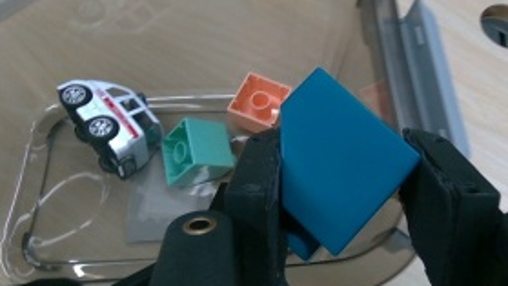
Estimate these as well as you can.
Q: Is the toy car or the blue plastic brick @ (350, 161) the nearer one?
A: blue plastic brick
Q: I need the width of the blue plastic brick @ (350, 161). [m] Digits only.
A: 0.030
